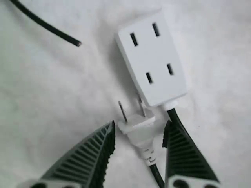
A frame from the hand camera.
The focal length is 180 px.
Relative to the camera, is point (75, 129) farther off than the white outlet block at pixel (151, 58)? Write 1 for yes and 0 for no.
1
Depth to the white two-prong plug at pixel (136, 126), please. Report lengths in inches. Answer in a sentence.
The range from the camera to the white two-prong plug at pixel (136, 126) is 4.6 inches.
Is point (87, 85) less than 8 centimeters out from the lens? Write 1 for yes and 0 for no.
0
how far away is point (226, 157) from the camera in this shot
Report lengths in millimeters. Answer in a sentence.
Along the camera's viewing axis, point (226, 157) is 134 millimeters out.
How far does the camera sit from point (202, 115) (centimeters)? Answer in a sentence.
The z-distance from the camera to point (202, 115) is 12.0 centimeters.
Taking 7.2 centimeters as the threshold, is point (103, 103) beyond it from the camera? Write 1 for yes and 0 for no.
1
